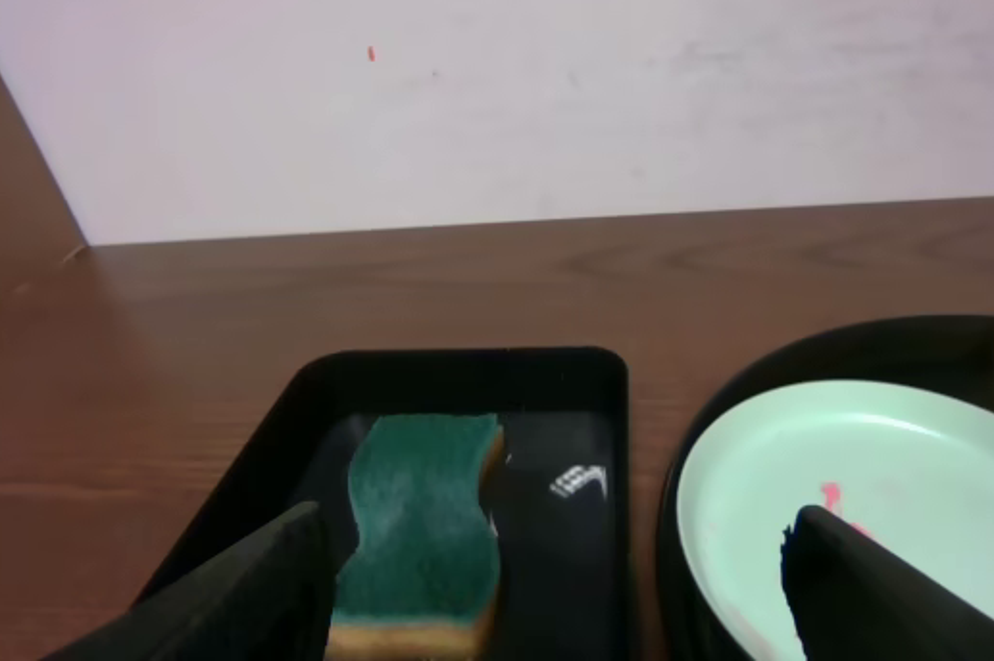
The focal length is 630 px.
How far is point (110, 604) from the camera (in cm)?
28.2
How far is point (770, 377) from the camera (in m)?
0.361
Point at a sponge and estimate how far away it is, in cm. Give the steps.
Location: (422, 571)
Endpoints: (359, 536), (494, 538)
Span in the image = √((494 − 359)² + (538 − 536)²) = 135 px
True span ≈ 5.8 cm
Distance from the camera = focal length × true span ÷ span in the image = 630 × 5.8 ÷ 135 = 27.1 cm
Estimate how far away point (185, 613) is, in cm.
6.1
